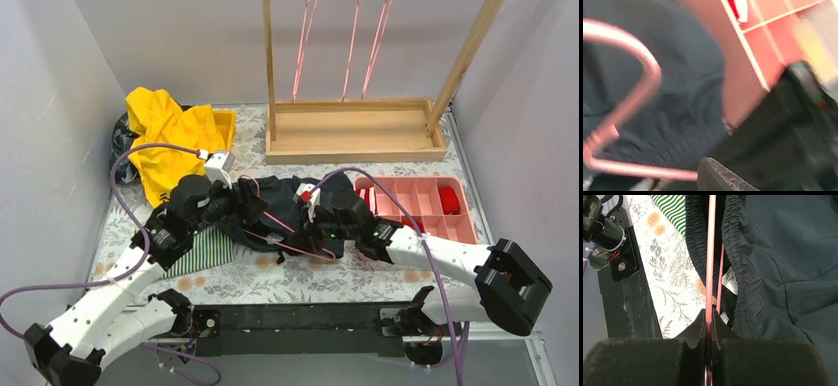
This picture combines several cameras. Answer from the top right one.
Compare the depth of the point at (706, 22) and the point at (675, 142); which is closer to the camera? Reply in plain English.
The point at (675, 142), it seems.
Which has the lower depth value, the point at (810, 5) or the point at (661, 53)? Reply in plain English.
The point at (661, 53).
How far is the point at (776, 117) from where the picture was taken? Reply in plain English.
Depth: 22.5 cm.
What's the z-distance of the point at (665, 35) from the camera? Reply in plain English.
Its depth is about 34.6 cm.
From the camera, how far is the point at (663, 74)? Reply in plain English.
Roughly 34.6 cm from the viewpoint.
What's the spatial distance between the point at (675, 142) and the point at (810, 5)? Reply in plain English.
About 28.8 cm, straight-line.
